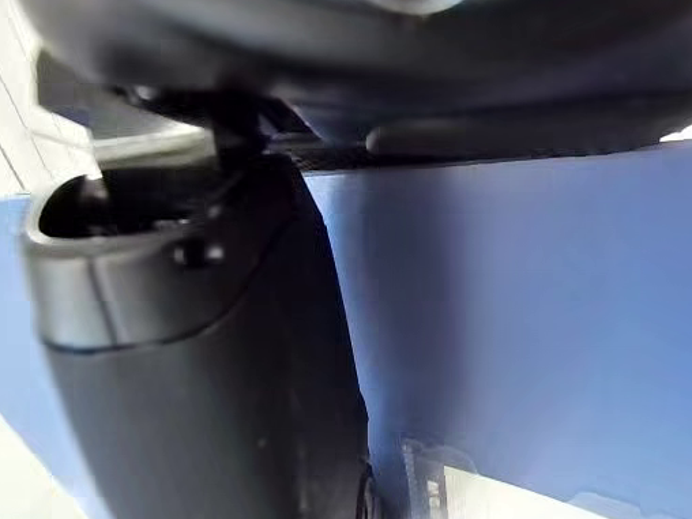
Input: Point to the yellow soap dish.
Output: I'd need a view that shows the yellow soap dish, and this one doesn't.
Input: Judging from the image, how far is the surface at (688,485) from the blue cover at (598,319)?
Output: About 0.049 metres
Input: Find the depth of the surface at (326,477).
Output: About 0.063 metres
